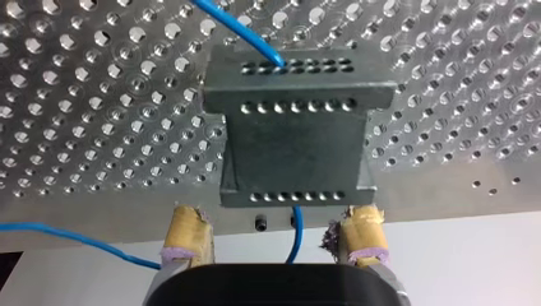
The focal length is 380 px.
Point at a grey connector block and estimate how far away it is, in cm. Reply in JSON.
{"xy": [295, 106], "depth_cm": 7.9}
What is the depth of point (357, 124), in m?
0.08
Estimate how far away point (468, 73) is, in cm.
23.3
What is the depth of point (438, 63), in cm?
22.8
